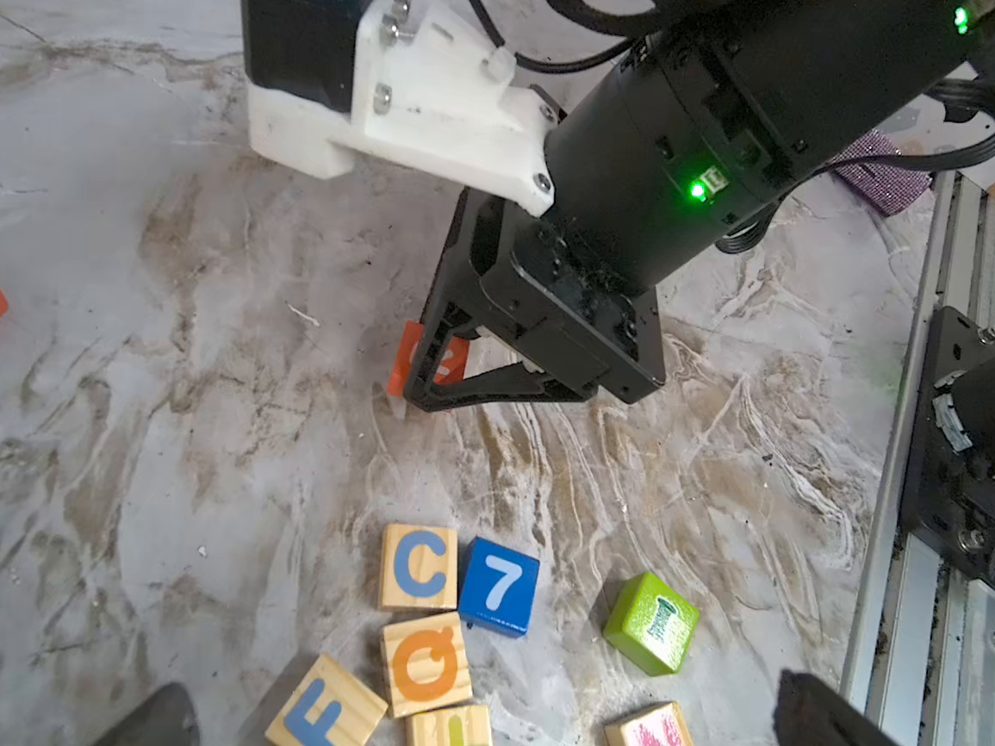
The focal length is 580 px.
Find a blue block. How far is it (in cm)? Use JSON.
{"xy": [499, 581], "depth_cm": 23.9}
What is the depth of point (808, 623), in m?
0.29
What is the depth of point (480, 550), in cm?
24.2
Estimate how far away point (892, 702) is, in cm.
28.8
